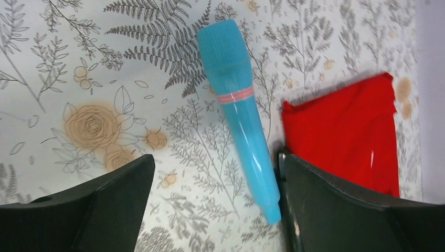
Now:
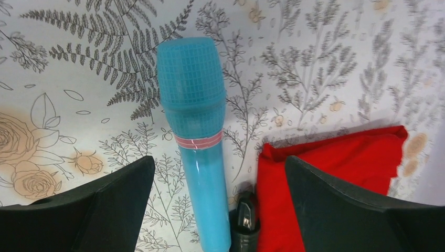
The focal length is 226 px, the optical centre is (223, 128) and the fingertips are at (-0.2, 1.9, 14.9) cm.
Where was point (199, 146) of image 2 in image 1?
[237, 99]
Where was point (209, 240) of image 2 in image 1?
[260, 190]
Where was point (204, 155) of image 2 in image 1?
[243, 104]
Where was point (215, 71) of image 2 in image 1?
[239, 38]
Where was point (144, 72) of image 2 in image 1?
[186, 59]
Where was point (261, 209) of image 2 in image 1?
[296, 156]
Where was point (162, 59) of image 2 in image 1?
[202, 37]
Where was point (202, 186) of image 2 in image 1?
[247, 133]
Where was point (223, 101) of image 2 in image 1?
[248, 61]
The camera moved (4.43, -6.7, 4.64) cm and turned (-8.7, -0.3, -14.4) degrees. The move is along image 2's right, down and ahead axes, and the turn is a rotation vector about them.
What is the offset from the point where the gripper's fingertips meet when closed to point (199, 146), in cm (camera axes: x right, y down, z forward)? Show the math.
In image 1: (237, 99)
Lens distortion: small
Corrected for the turn = (237, 99) rotated by (8.7, 0.3, 14.4) degrees = (250, 68)
Disparity in y = 68 - 146 = -78 px
Pixels from centre = 68 - 128 = -60 px
Depth = (focal length * move down - pixels from centre * move ahead) / disparity = (226 * (-6.7) - (-60) * 4.64) / (-78) = (-1514.2 - (-278.4)) / (-78) = -1235.8 / (-78) = 15.8 cm
Right of the camera = (x - centre x) * depth / focal length = (199 - 223) * 15.8 / 226 = -1.7 cm
Down from the camera = (y - centre y) * depth / focal length = (146 - 128) * 15.8 / 226 = 1.3 cm
Offset = (right, down, depth) - fingertips = (-1.7, 1.3, 15.8) - (-0.2, 1.9, 14.9) = (-1.5, -0.6, 0.9) cm
Between the fingers? maybe
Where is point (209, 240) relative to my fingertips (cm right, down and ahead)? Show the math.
In image 1: (260, 190)
Lens distortion: small
Corrected for the turn = (260, 190) rotated by (8.7, 0.3, 14.4) degrees = (248, 162)
Disparity in y = 162 - 240 = -78 px
Pixels from centre = 162 - 128 = 34 px
Depth = (focal length * move down - pixels from centre * move ahead) / disparity = (226 * (-6.7) - 34 * 4.64) / (-78) = (-1514.2 - 157.76) / (-78) = -1671.96 / (-78) = 21.4 cm
Right of the camera = (x - centre x) * depth / focal length = (209 - 223) * 21.4 / 226 = -1.3 cm
Down from the camera = (y - centre y) * depth / focal length = (240 - 128) * 21.4 / 226 = 10.6 cm
Offset = (right, down, depth) - fingertips = (-1.3, 10.6, 21.4) - (-0.2, 1.9, 14.9) = (-1.1, 8.7, 6.5) cm
Between the fingers? no
